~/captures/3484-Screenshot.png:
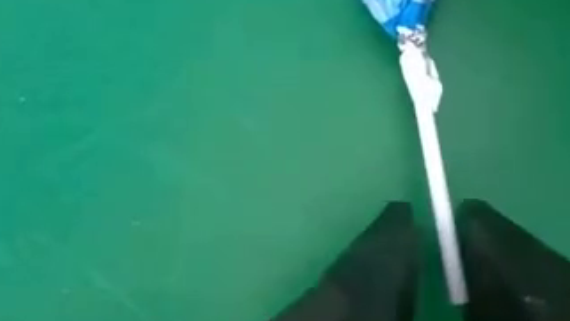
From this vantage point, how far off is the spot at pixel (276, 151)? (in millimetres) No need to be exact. 113 millimeters
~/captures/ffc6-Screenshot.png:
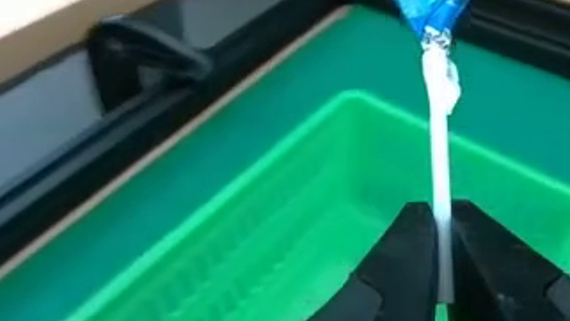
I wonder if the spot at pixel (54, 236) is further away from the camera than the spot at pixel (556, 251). yes
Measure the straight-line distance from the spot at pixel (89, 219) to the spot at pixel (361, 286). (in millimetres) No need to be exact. 218 millimeters
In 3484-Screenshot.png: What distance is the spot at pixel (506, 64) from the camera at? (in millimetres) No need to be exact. 111 millimeters
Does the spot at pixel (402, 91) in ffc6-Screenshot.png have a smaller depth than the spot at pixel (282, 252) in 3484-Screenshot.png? no
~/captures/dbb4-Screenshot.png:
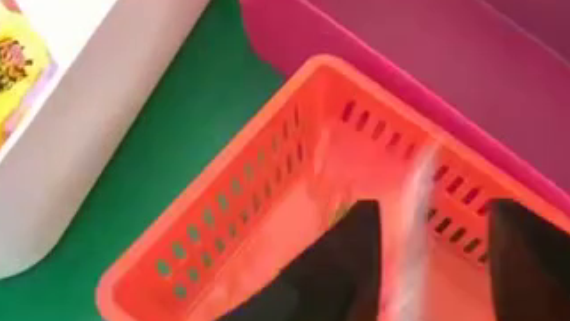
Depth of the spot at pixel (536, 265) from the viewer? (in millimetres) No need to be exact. 75 millimeters
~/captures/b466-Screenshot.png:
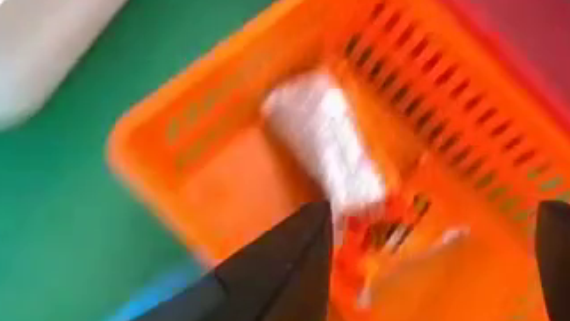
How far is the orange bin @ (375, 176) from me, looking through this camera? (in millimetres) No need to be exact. 202 millimeters
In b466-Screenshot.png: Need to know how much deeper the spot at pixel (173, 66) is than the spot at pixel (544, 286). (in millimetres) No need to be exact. 132 millimeters
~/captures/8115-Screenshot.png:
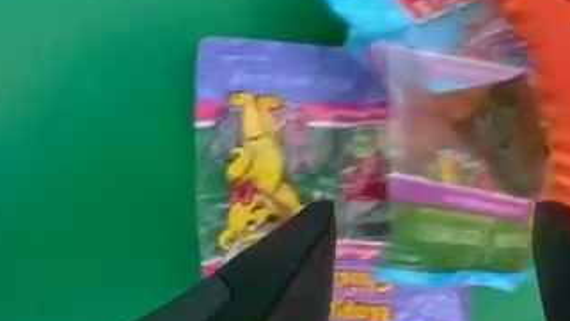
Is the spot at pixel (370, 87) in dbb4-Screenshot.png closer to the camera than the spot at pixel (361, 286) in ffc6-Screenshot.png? no
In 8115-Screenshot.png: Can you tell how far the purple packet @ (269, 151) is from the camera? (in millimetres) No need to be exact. 132 millimeters
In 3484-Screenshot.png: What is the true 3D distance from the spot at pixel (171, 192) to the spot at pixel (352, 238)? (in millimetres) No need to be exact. 36 millimeters
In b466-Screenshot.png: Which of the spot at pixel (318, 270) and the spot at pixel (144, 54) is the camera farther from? the spot at pixel (144, 54)
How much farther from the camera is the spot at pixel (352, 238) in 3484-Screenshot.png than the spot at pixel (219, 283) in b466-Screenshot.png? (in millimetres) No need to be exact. 34 millimeters
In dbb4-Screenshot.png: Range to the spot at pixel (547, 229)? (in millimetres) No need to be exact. 86 millimeters
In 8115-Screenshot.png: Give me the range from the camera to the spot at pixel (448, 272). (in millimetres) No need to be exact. 124 millimeters
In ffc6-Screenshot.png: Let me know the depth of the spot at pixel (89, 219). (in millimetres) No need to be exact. 268 millimeters
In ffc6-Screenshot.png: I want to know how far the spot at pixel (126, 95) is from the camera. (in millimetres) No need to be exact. 341 millimeters
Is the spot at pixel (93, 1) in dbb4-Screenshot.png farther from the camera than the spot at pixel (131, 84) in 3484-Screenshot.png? yes
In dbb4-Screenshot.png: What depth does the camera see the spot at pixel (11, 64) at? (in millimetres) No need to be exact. 233 millimeters
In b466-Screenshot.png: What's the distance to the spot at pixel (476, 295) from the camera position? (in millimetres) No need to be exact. 224 millimeters
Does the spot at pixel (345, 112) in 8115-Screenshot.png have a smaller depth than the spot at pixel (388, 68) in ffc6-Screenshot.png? yes
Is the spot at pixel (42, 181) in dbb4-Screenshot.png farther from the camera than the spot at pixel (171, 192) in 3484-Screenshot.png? yes
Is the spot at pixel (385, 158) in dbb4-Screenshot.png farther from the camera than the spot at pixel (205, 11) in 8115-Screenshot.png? yes
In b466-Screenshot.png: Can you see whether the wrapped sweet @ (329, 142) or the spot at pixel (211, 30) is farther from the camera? the spot at pixel (211, 30)
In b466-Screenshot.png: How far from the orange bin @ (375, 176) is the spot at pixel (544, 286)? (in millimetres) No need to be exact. 108 millimeters
